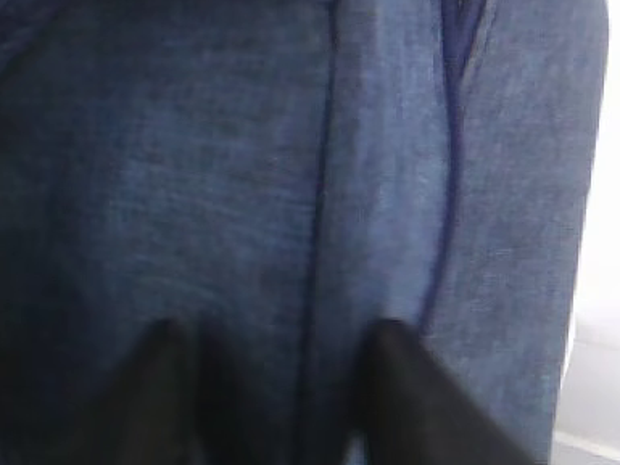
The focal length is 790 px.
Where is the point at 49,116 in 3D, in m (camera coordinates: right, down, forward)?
(-0.041, -0.018, 0.122)

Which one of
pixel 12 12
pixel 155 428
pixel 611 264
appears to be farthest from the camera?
pixel 611 264

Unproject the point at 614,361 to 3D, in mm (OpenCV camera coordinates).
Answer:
(318, 133, 872)

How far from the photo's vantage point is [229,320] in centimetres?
10.9

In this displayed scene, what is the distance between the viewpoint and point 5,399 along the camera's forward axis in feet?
0.451

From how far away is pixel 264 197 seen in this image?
10.6 cm

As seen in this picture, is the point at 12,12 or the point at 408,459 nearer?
the point at 408,459

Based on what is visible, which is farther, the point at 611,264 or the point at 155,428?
the point at 611,264

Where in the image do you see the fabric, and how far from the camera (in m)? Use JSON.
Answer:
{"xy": [153, 132], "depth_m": 0.113}

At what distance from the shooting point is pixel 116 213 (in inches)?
4.66

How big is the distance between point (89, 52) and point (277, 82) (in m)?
0.033

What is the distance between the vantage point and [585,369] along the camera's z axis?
92.6cm

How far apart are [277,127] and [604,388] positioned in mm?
927

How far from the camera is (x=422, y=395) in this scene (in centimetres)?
9.5

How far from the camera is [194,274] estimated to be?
0.368 ft

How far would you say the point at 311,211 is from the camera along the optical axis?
0.104 metres
